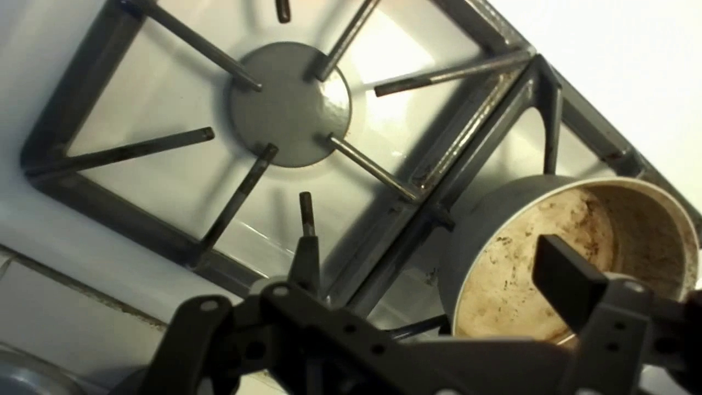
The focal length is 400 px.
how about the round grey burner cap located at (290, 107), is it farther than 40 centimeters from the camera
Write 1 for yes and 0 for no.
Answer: 0
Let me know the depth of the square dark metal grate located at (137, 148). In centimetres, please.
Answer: 22.9 centimeters.
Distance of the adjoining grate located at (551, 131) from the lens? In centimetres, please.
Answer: 27.2 centimeters.
